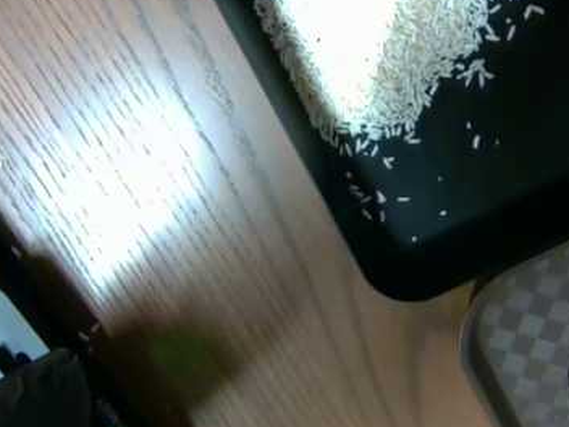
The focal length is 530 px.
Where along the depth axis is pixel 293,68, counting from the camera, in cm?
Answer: 24.2 cm.
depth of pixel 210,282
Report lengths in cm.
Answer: 28.2 cm.
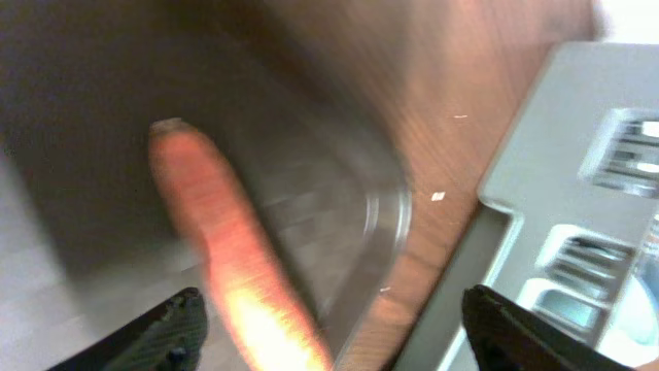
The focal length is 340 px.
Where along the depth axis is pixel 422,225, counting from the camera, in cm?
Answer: 22.1 cm.
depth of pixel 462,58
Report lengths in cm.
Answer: 19.6 cm.
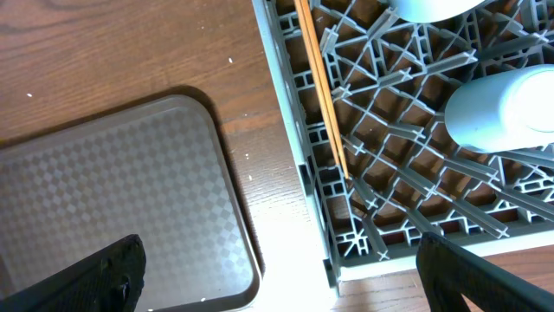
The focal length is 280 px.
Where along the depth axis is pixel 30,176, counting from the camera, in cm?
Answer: 40.7 cm.
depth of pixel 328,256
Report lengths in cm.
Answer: 27.0 cm.
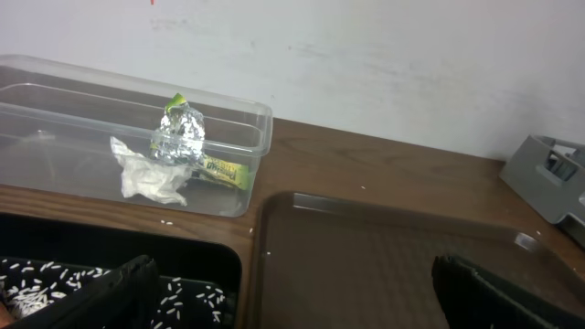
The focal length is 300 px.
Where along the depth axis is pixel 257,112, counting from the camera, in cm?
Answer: 39.3 cm.
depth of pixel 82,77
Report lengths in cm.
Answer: 37.7 cm.
